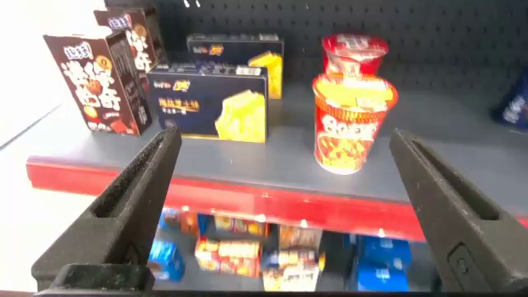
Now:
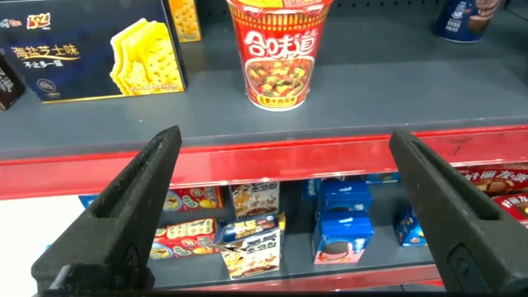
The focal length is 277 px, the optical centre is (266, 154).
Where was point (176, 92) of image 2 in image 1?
[258, 143]
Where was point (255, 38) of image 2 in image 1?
[330, 121]
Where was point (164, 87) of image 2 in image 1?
[251, 137]
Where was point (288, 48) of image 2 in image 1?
[355, 132]
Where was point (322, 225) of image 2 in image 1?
[359, 274]
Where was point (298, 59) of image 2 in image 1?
[361, 140]
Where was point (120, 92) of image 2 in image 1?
[217, 136]
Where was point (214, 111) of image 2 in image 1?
[287, 164]
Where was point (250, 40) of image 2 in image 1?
[326, 121]
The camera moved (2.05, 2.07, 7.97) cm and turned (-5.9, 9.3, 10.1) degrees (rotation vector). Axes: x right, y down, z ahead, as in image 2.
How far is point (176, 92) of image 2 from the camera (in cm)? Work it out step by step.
Match in image 1: (258, 143)
Lens distortion: small
Without the rotation = (258, 143) rotated by (5.9, -9.3, -10.1) degrees = (208, 119)
Parallax in x = 208 - 176 = 32 px
Pixels from centre = 208 - 266 = -58 px
Depth = (focal length · move right - pixels from centre · move ahead) / parallax = (277 · 2.05 - (-58) · 7.97) / 32 = (567.85 - (-462.26)) / 32 = 1030.11 / 32 = 32.2 cm
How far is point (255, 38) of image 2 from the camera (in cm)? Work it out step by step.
Match in image 1: (330, 121)
Lens distortion: small
Without the rotation = (330, 121) rotated by (5.9, -9.3, -10.1) degrees = (276, 86)
Parallax in y = 86 - 38 = 48 px
Pixels from centre = 86 - 154 = -68 px
Depth = (focal length · move down - pixels from centre · move ahead) / parallax = (277 · 2.07 - (-68) · 7.97) / 48 = (573.39 - (-541.96)) / 48 = 1115.35 / 48 = 23.2 cm
